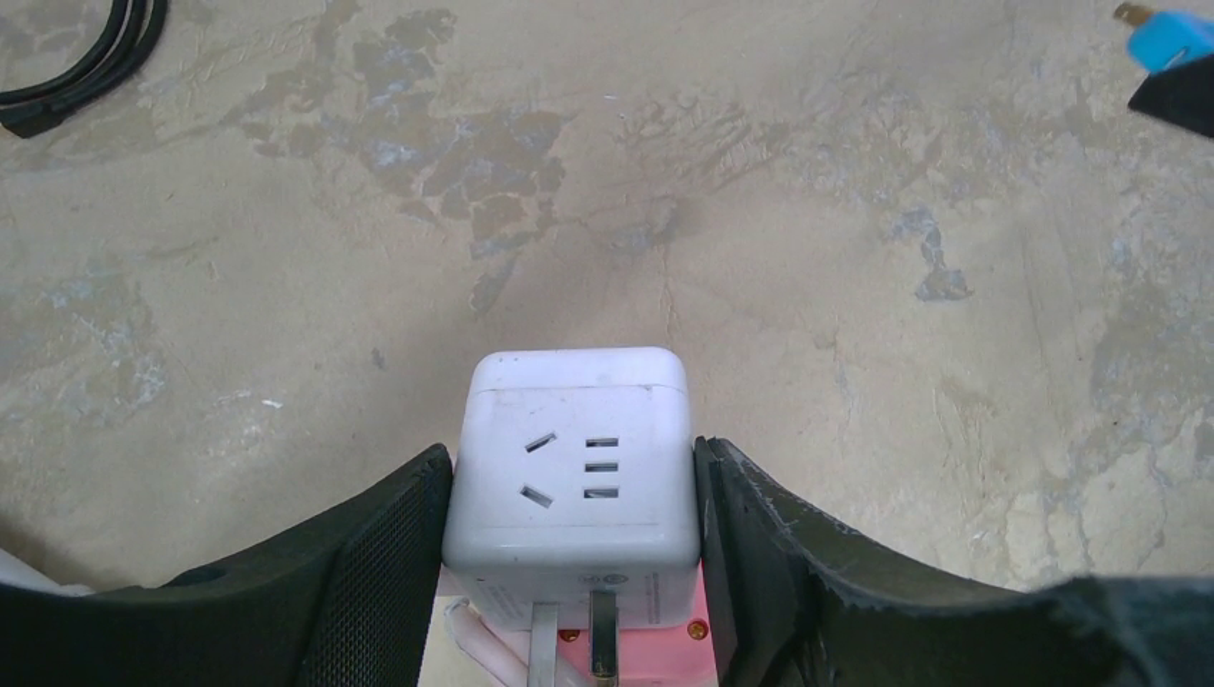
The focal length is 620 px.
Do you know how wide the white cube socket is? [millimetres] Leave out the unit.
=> 53
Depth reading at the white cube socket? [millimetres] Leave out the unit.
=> 131
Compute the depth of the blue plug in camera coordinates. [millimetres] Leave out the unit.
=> 220
